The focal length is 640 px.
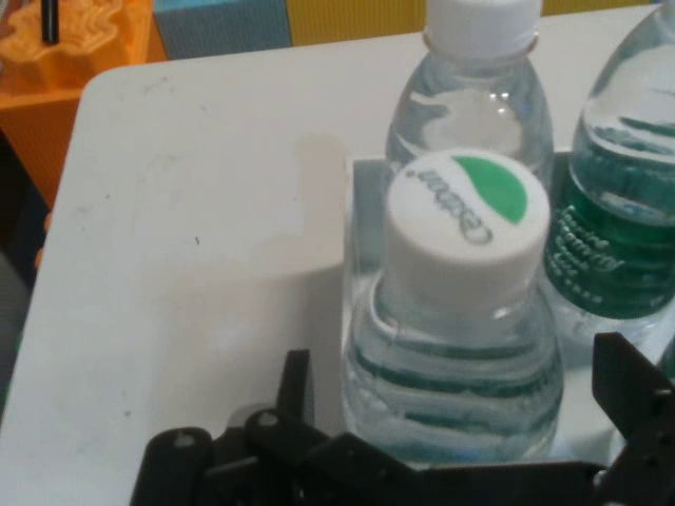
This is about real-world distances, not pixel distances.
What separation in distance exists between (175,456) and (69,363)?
0.249m

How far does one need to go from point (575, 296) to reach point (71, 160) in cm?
34.7

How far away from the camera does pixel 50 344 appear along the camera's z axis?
34.7 centimetres

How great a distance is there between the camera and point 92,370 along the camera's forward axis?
1.094 ft

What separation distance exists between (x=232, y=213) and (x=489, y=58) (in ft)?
0.808

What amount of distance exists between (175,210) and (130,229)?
30 millimetres

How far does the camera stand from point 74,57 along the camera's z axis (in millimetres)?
670

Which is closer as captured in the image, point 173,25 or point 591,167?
point 591,167

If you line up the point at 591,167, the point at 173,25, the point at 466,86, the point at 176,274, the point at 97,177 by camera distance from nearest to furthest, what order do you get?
the point at 466,86, the point at 591,167, the point at 176,274, the point at 97,177, the point at 173,25

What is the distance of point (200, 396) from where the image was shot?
319 millimetres

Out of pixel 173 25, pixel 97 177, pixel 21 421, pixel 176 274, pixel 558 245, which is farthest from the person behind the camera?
pixel 173 25

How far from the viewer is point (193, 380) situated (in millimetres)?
326

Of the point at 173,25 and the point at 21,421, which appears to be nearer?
the point at 21,421

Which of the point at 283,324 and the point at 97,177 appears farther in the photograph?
the point at 97,177

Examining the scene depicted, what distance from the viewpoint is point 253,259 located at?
37.8 cm

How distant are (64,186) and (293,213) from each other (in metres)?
0.161

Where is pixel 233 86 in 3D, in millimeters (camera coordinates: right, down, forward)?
(-81, -128, 495)

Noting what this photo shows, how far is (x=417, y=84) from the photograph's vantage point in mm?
207

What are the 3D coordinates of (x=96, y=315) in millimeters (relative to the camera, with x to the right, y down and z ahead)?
(-135, 35, 358)

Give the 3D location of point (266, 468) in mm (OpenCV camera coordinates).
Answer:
(-14, 41, 123)

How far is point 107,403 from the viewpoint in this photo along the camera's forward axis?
32.0 centimetres

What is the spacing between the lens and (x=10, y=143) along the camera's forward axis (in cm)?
76.3

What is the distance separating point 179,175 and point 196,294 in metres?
0.106
